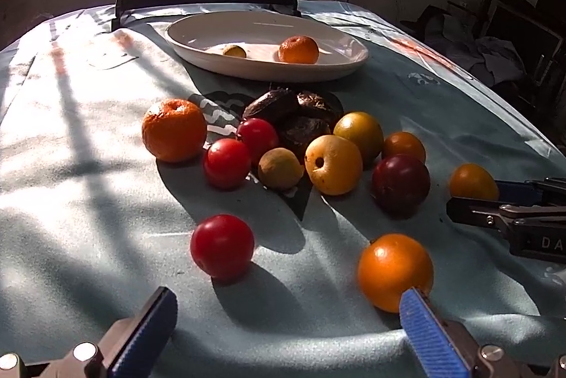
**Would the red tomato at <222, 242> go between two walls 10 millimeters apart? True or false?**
false

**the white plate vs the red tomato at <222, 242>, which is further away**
the white plate

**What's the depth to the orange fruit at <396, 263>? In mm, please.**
approx. 130 millimeters

